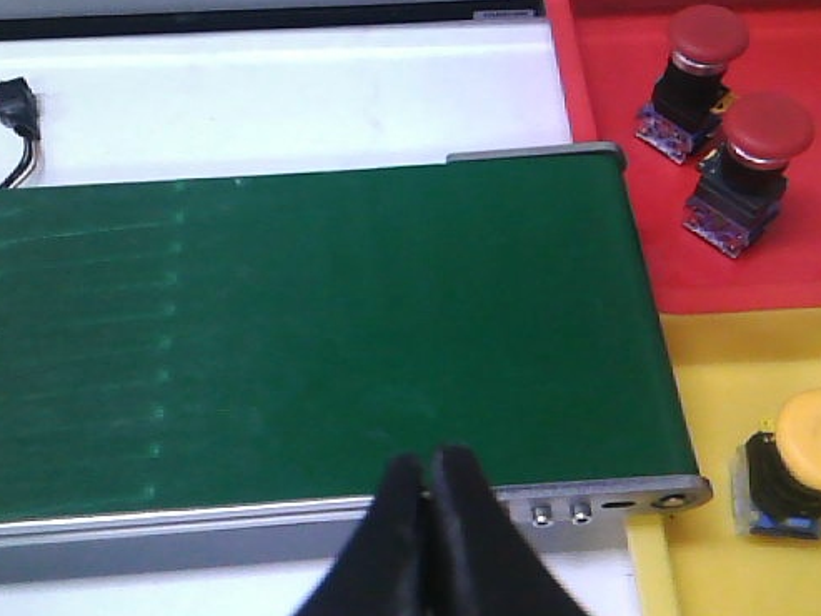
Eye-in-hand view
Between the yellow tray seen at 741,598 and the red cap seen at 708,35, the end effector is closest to the yellow tray.
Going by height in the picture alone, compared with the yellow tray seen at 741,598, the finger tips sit higher.
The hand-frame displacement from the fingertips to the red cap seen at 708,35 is 5.0 inches right, 1.9 inches up and 12.2 inches forward.
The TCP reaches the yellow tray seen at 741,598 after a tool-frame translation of 4.7 inches right, 6.1 inches down and 6.5 inches forward.
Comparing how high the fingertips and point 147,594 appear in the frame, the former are higher.
